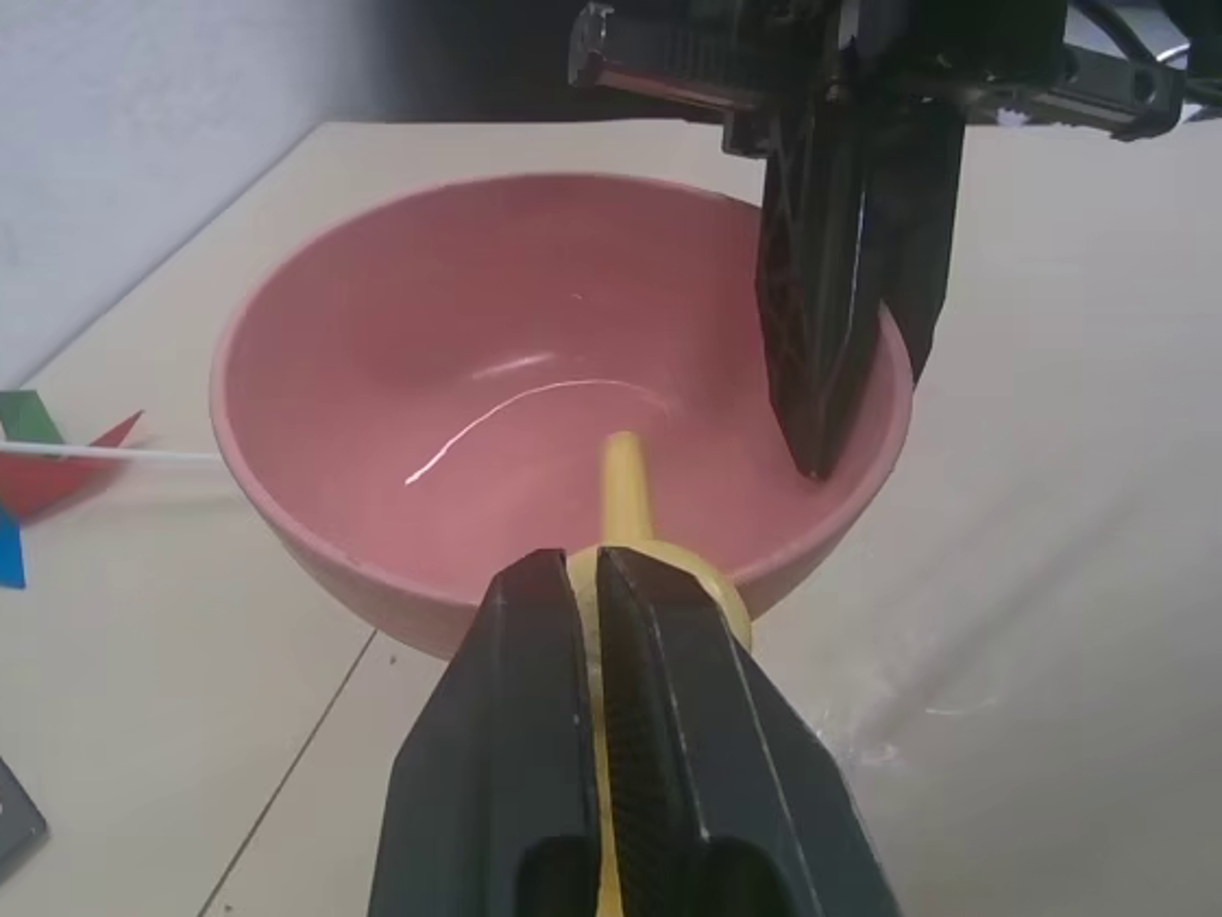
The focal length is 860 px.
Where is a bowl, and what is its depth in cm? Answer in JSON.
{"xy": [425, 380], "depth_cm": 21.0}
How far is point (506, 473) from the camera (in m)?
0.204
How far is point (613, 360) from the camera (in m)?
0.214
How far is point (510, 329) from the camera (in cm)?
21.5
